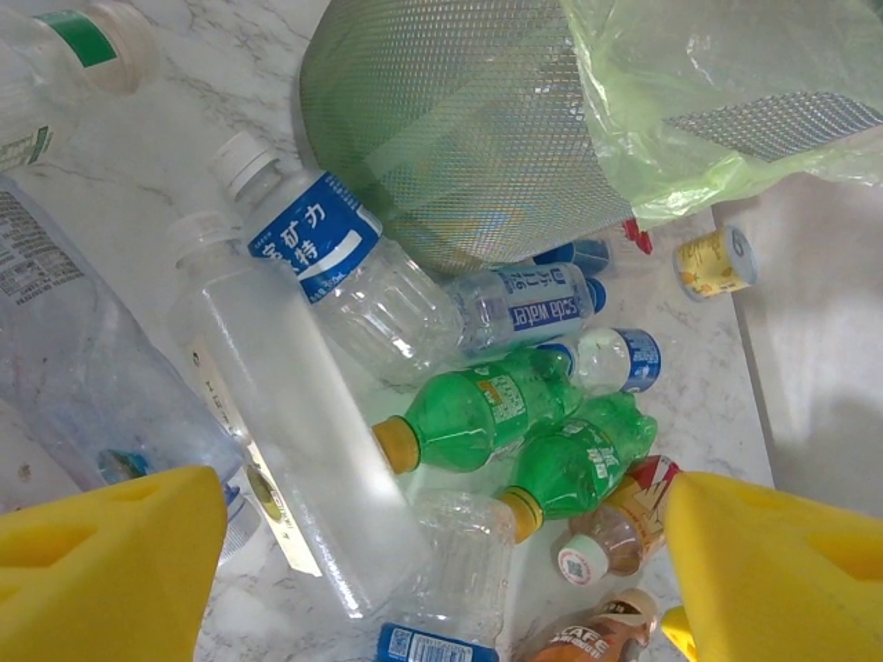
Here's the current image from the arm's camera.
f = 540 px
(1) Give the white-capped bottle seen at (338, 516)'s location relative to the fingertip point as (x, y, z) in cm; axes follow the camera with x right, y down, z forward.
Solution: -4.8, 5.7, 15.5
